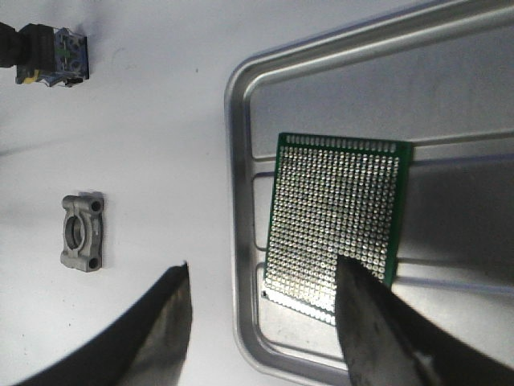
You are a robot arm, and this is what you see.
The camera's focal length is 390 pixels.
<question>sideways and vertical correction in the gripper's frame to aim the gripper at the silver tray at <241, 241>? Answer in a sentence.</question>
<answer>To line the gripper up with the silver tray at <241, 241> in its own frame, it should move 9 mm to the left and 29 mm down.</answer>
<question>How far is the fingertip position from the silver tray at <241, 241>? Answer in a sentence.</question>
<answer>The silver tray at <241, 241> lies roughly 88 mm from the fingertips.</answer>
